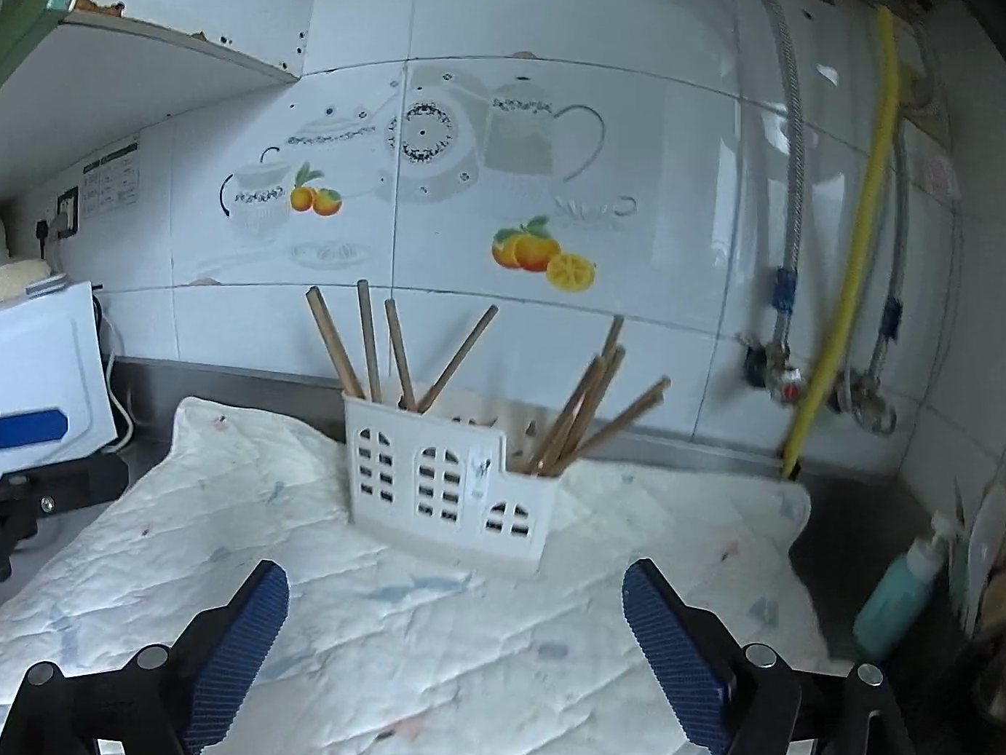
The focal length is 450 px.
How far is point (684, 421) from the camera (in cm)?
42.2
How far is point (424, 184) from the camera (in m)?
0.385
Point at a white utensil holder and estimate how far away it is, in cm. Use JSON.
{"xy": [435, 485], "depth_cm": 37.5}
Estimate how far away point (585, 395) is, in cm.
27.6
